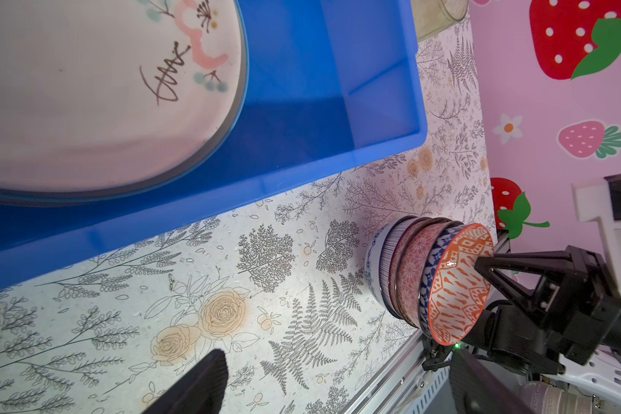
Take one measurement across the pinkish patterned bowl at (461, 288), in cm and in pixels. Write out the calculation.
Actual size ≈ 12.1 cm
Edge pixels: (439, 343), (483, 226)
Apparent size = √((483 - 439)² + (343 - 226)²) = 125 px
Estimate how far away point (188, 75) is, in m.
0.170
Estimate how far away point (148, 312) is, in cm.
19.0
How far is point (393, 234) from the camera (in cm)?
26.5
